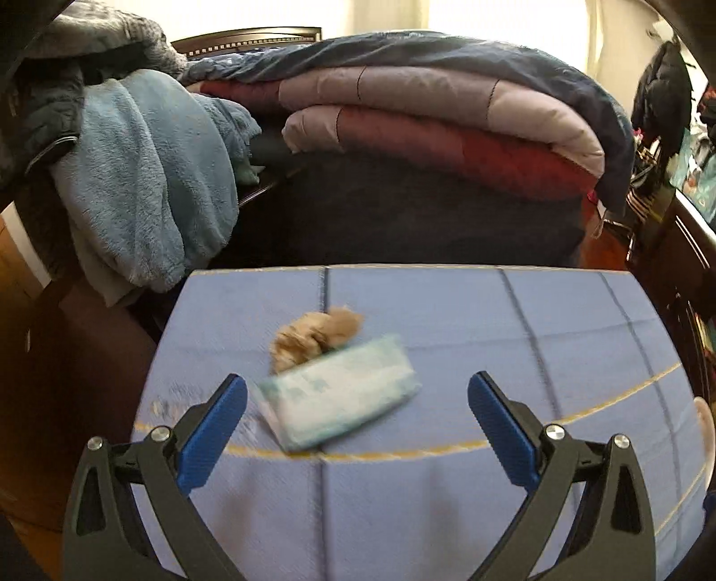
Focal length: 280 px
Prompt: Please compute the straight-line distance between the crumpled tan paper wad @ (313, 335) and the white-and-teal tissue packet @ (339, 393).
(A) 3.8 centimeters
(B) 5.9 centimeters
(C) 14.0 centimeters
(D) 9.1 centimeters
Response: (A) 3.8 centimeters

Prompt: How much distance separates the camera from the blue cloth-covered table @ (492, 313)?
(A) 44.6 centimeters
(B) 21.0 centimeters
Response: (B) 21.0 centimeters

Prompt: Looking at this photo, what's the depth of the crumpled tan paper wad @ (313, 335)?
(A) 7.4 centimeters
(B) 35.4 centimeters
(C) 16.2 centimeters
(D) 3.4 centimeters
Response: (C) 16.2 centimeters

